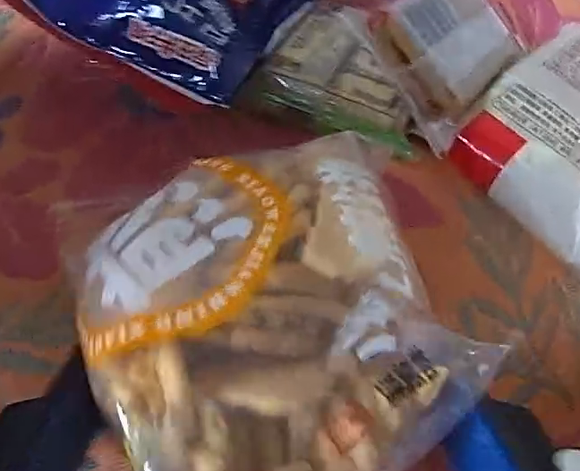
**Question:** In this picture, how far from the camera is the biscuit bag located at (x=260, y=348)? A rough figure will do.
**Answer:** 9 centimetres.

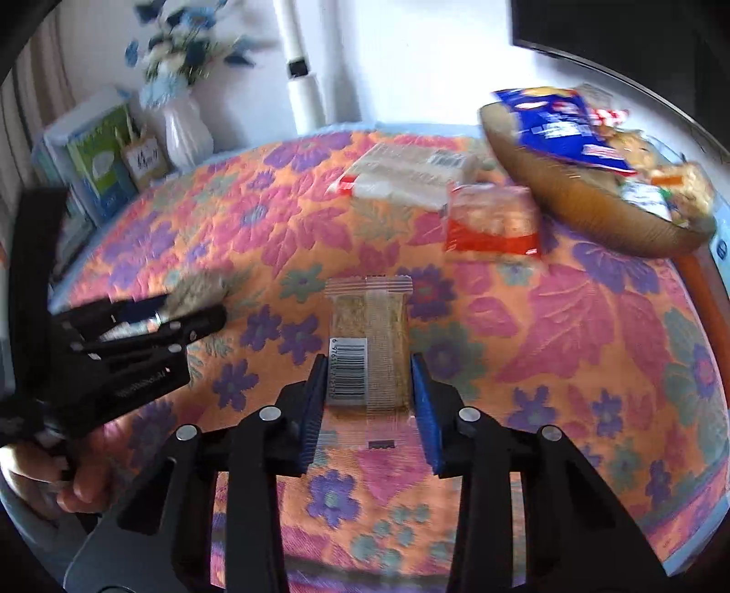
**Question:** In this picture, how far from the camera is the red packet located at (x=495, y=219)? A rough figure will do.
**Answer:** 16 centimetres.

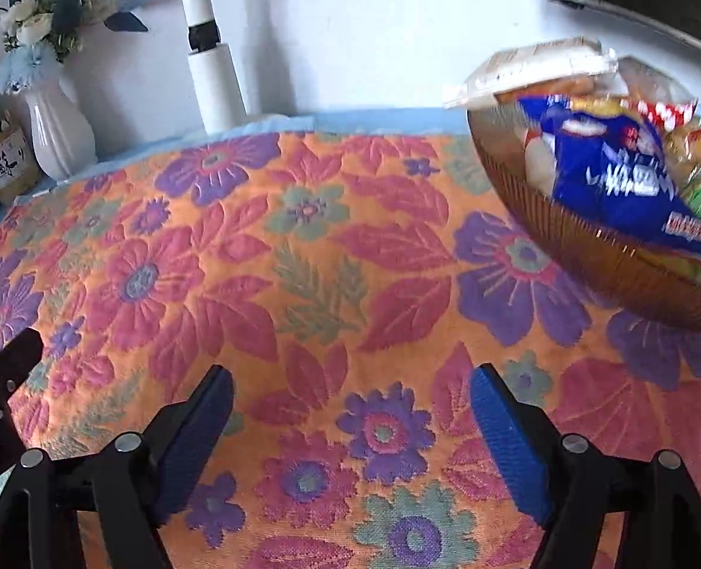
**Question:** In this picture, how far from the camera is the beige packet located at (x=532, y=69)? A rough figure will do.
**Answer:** 16 centimetres.

